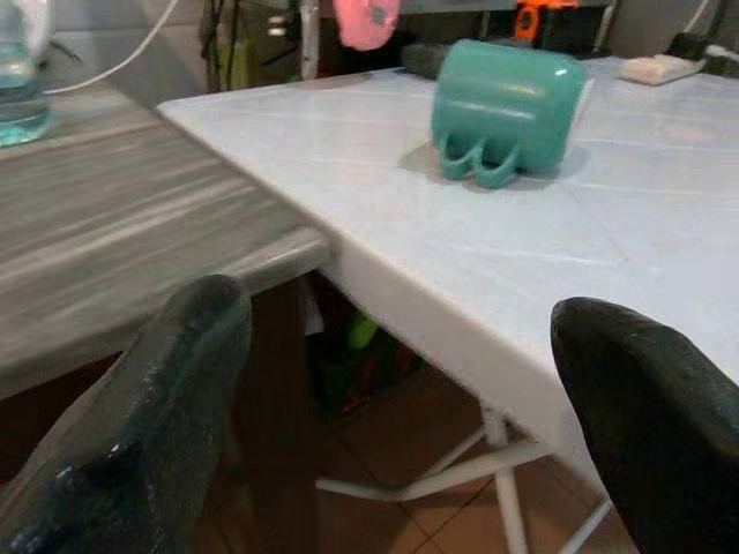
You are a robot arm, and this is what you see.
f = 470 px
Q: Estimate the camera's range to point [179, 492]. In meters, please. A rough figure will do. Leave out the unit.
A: 0.07
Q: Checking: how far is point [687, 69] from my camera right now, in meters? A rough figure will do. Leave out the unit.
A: 0.69
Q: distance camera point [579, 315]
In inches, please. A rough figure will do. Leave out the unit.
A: 4
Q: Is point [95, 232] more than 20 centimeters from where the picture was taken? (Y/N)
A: Y.
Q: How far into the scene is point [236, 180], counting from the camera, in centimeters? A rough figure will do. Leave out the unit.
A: 32
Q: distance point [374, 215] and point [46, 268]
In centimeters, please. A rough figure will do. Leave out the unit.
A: 17
